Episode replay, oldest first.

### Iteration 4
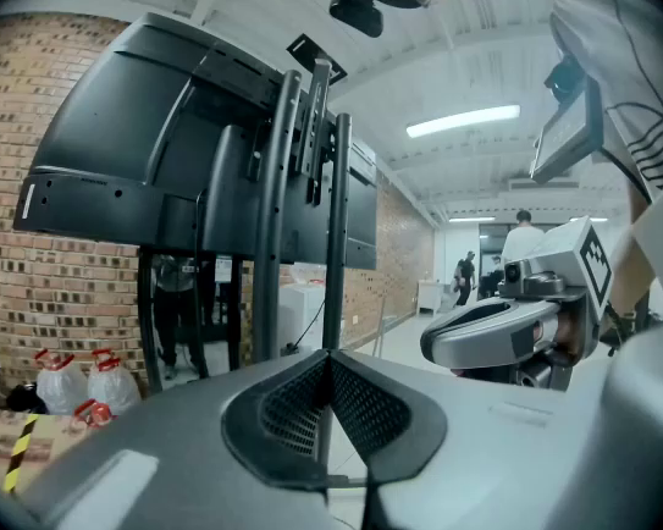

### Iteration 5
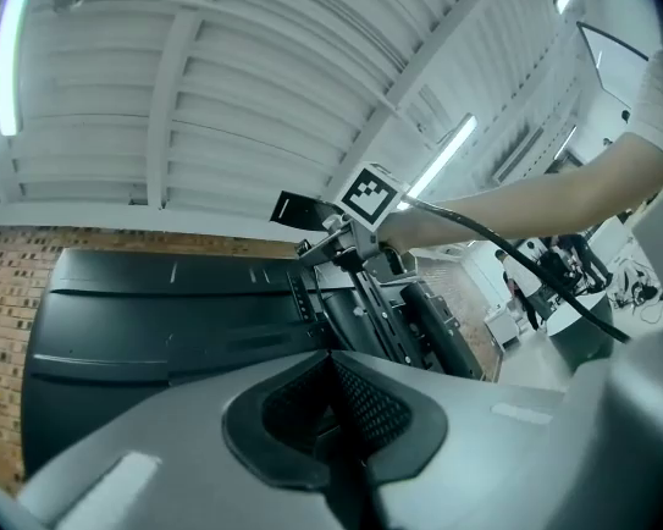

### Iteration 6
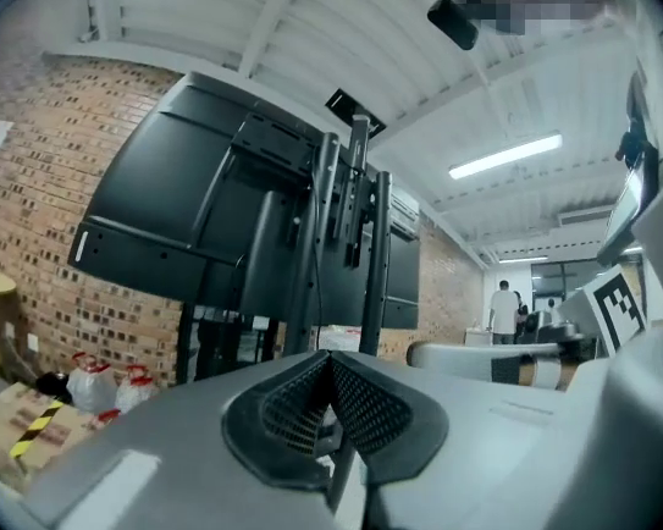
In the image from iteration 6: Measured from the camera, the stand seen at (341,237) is 0.474 m away.
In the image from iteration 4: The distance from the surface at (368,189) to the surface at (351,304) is 1.257 m.
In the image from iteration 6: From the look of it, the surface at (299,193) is 0.424 m from the camera.
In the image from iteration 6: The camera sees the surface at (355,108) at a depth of 0.576 m.
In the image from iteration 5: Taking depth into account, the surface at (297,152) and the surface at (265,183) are 0.371 m apart.
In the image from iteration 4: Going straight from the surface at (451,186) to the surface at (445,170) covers 0.525 m.
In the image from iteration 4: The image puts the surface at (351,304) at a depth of 1.756 m.
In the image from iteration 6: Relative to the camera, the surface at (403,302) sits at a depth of 0.659 m.
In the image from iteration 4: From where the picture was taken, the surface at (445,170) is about 2.463 m away.
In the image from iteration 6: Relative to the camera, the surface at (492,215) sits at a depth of 2.365 m.
